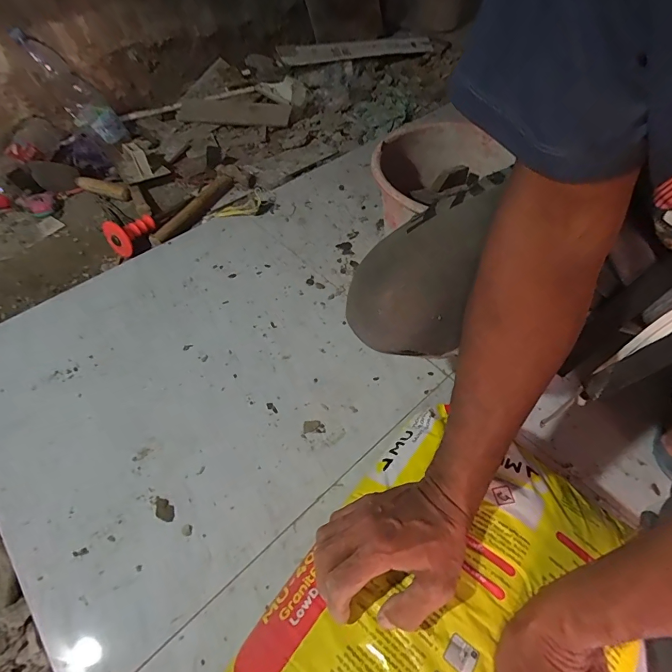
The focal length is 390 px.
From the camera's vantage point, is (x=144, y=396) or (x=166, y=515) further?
(x=144, y=396)

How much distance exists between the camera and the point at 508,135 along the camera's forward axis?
0.877 ft

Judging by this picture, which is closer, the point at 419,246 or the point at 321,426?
the point at 419,246

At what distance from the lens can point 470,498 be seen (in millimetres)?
345

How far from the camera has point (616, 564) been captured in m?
0.272

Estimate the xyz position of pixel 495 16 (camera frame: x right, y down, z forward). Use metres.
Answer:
(0.102, -0.203, 0.249)

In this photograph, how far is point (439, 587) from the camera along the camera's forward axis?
31.4 cm

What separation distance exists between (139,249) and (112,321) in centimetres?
21.4

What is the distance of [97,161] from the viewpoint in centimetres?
120.6

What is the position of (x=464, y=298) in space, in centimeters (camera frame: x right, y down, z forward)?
(11.7, -3.4, 35.7)

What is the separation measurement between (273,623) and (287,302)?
0.495 metres

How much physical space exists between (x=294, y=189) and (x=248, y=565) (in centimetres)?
79.7

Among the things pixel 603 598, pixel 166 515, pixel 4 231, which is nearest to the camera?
pixel 603 598

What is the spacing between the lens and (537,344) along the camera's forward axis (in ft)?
1.006

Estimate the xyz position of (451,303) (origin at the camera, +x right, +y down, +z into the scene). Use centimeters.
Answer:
(10.5, -3.0, 35.8)

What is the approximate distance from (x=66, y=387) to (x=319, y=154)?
2.828 ft

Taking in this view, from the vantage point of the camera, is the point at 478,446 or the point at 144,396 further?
the point at 144,396

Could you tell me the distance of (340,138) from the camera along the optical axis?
1.155 m

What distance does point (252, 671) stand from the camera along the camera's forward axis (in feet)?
1.125

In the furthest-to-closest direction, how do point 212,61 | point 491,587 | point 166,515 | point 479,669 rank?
point 212,61 → point 166,515 → point 491,587 → point 479,669

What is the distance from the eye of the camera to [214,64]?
4.738 feet

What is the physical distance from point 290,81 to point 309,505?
1.328m

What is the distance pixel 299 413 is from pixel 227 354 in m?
0.168
